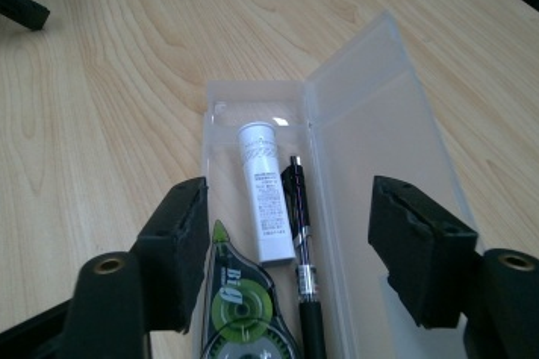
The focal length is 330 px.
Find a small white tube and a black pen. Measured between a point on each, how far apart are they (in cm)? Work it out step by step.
Small white tube: pixel (258, 147), depth ≈ 21.1 cm
Black pen: pixel (294, 187), depth ≈ 21.0 cm
Offset across the image ≈ 3.4 cm
Depth offset = 21.1 - 21.0 = 0.1 cm
Straight-line distance = √(offset across the image² + depth offset²) = √(3.4² + 0.1²) = 3.4 cm
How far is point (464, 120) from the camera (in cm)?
25.6
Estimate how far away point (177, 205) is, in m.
0.085
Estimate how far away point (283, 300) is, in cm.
18.4
